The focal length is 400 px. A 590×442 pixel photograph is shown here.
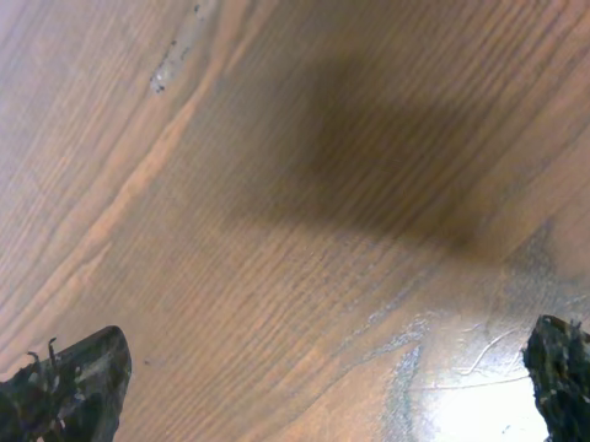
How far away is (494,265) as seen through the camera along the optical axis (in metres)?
0.16

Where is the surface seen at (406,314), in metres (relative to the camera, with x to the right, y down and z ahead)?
(0.051, 0.043, 0.181)

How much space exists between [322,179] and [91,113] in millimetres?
192

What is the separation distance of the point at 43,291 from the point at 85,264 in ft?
0.17

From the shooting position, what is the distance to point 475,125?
0.558 ft

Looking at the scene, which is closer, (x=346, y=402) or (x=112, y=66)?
(x=346, y=402)

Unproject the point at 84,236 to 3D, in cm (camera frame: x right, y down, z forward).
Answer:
(-14.9, 1.1, 29.2)

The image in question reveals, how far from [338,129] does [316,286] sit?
8.1 cm

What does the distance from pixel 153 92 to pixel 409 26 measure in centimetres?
16.7

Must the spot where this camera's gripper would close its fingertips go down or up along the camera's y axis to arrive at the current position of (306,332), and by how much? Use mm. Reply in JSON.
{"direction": "down", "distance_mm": 22}

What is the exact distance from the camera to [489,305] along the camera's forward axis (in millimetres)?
164

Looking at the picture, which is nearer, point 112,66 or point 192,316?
point 192,316

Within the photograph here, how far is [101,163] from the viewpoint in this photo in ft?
0.94

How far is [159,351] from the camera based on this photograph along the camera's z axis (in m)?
0.25

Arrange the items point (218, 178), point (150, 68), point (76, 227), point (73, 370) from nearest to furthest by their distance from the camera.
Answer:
point (73, 370) < point (218, 178) < point (150, 68) < point (76, 227)

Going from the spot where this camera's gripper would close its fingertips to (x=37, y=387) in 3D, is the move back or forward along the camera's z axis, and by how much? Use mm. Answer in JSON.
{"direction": "back", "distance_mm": 22}

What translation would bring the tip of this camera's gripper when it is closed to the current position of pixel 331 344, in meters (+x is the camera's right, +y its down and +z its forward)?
(0.013, 0.027, 0.103)

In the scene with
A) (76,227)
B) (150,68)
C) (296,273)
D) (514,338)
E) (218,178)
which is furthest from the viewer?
(76,227)

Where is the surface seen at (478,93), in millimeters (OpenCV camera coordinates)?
(81, -56, 170)

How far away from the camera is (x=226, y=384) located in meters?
0.23

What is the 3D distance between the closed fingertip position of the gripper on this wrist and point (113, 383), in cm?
4.7

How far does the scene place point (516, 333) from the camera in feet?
0.52

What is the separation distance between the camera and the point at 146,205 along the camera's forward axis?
263mm

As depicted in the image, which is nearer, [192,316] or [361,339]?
[361,339]

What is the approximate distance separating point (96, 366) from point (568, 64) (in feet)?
0.63

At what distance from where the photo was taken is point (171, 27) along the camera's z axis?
0.26 m
